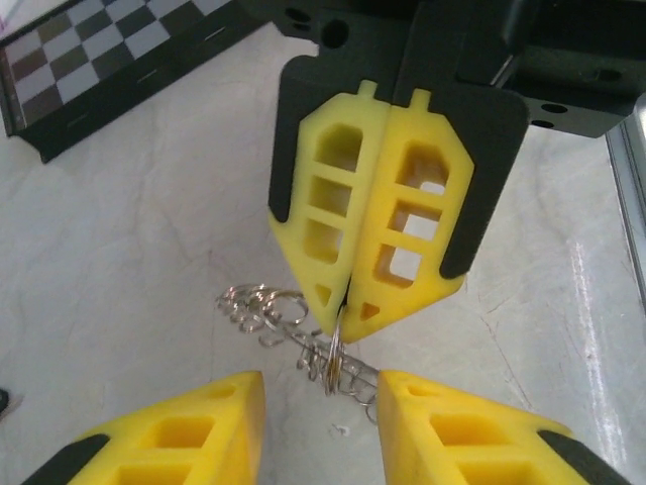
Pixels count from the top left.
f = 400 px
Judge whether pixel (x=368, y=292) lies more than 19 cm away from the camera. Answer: no
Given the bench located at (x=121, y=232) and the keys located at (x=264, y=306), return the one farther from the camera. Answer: the bench
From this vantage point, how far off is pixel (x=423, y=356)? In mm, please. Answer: 236 mm
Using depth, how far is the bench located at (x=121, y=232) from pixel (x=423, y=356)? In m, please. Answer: 0.262 m
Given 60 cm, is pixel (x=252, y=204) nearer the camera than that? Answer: yes
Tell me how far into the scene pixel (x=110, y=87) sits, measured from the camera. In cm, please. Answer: 38.0 cm
